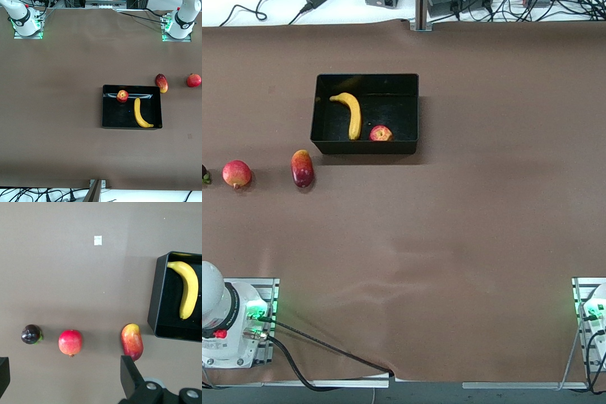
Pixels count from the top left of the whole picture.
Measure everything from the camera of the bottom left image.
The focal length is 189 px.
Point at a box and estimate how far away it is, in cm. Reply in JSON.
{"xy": [155, 297], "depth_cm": 56.6}
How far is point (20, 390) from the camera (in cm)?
67.9
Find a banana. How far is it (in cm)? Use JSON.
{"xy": [187, 287], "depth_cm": 57.3}
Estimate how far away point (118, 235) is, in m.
0.595
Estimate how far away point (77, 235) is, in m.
0.601
